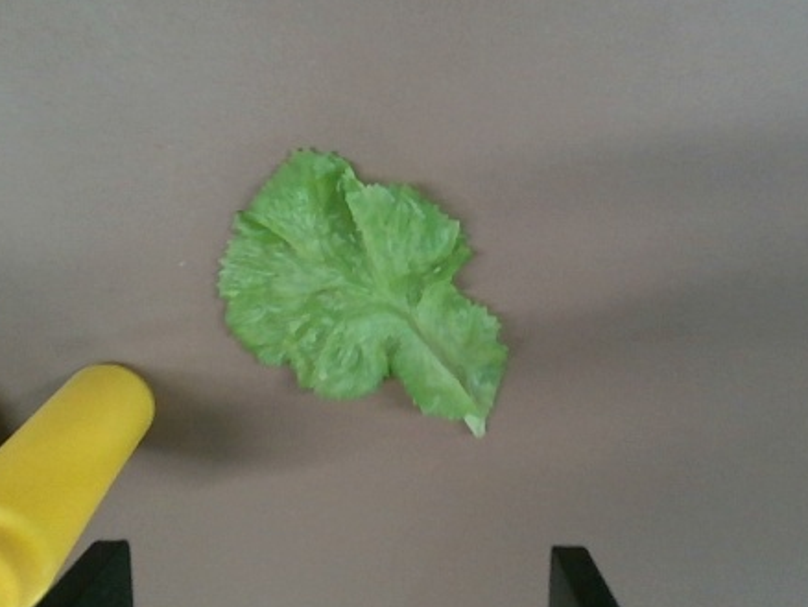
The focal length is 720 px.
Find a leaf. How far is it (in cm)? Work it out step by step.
Location: (355, 305)
Endpoints: (228, 240), (500, 335)
Size in the image = sqrt((500 - 228)^2 + (335 - 240)^2) = 288 px
Real size ≈ 14.3 cm
Distance from the camera = focal length * real size / size in the image = 720 * 14.3 / 288 = 35.8 cm
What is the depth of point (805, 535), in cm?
40.8
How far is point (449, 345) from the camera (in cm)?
36.0
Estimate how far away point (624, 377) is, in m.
0.38
